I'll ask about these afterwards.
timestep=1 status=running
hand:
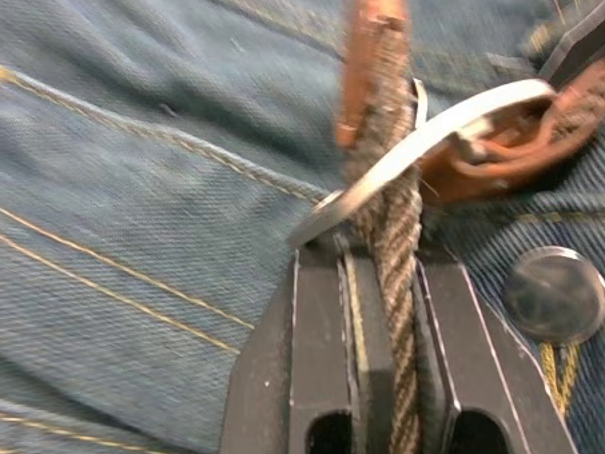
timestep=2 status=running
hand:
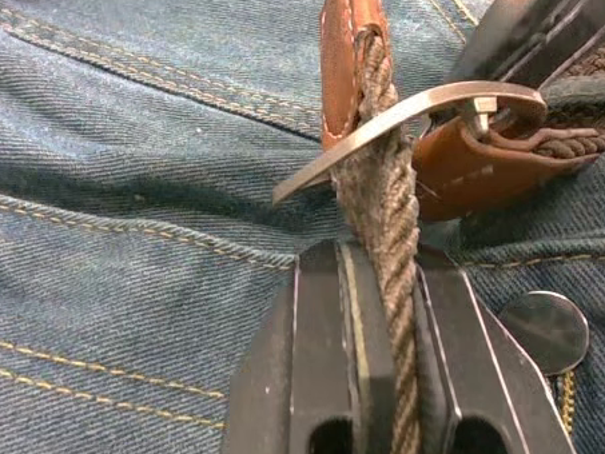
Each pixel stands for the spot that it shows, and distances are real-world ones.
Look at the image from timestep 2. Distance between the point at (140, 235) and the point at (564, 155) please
about 8.5 centimeters
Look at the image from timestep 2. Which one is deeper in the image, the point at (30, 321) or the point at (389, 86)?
the point at (30, 321)
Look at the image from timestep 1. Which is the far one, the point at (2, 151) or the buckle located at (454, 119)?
the point at (2, 151)
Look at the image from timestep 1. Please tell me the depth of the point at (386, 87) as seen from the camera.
about 7.8 centimeters
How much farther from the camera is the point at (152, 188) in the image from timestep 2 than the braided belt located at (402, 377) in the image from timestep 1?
5.7 centimeters
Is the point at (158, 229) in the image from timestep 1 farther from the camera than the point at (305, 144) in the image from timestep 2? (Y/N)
N
